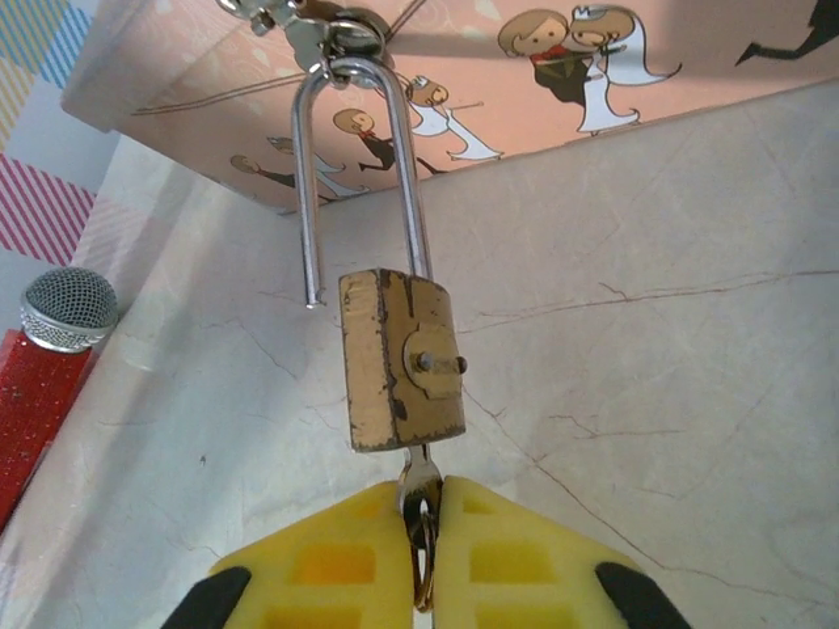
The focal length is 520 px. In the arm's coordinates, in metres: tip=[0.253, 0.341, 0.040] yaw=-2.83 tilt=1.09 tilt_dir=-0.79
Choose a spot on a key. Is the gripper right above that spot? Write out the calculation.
Key: at (418, 492)
Going straight down, the gripper lands at: (505, 519)
Offset right in the picture ≈ 0.007 m (measured parallel to the ground, though from here the point appears left of the landing spot)
Offset up in the picture ≈ 0.002 m
Picture right, in the arm's axes = (cos(yaw), sin(yaw)) = (cos(-2.83), sin(-2.83)) = (-0.952, -0.307)
Picture up, in the arm's axes = (-sin(yaw), cos(yaw)) = (0.307, -0.952)
Move = offset right × picture right + offset up × picture up = 0.007 × (-0.952, -0.307) + 0.002 × (0.307, -0.952) = (-0.006, -0.004) m
New position = tip + move = (0.253, 0.341) + (-0.006, -0.004) = (0.247, 0.337) m
Distance to move = √((-0.006)² + (-0.004)²) = 0.007 m
Lined up (within 0.02 m)? 0.007 < 0.02, so yes
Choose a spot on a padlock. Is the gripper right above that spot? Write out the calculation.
Padlock: at (401, 361)
Going straight down, the gripper lands at: (505, 519)
Offset right in the picture ≈ 0.017 m (measured parallel to the ground, though from here the point appears left of the landing spot)
Offset up in the picture ≈ 0.019 m
Picture right, in the arm's axes = (cos(yaw), sin(yaw)) = (cos(-2.83), sin(-2.83)) = (-0.952, -0.307)
Picture up, in the arm's axes = (-sin(yaw), cos(yaw)) = (0.307, -0.952)
Move = offset right × picture right + offset up × picture up = 0.017 × (-0.952, -0.307) + 0.019 × (0.307, -0.952) = (-0.010, -0.023) m
New position = tip + move = (0.253, 0.341) + (-0.010, -0.023) = (0.243, 0.318) m
Distance to move = √((-0.010)² + (-0.023)²) = 0.025 m
Lined up (within 0.02 m)? 0.025 ≥ 0.02, so no
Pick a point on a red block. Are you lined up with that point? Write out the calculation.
Red block: at (33, 419)
Going straight down, the gripper lands at: (505, 519)
Offset right in the picture ≈ -0.339 m
Offset up in the picture ≈ 0.078 m
Picture right, in the arm's axes = (cos(yaw), sin(yaw)) = (cos(-2.83), sin(-2.83)) = (-0.952, -0.307)
Picture up, in the arm's axes = (-sin(yaw), cos(yaw)) = (0.307, -0.952)
Move = offset right × picture right + offset up × picture up = -0.339 × (-0.952, -0.307) + 0.078 × (0.307, -0.952) = (0.347, 0.030) m
New position = tip + move = (0.253, 0.341) + (0.347, 0.030) = (0.600, 0.371) m
Distance to move = √(0.347² + 0.030²) = 0.348 m
Lined up (within 0.02 m)? 0.348 ≥ 0.02, so no
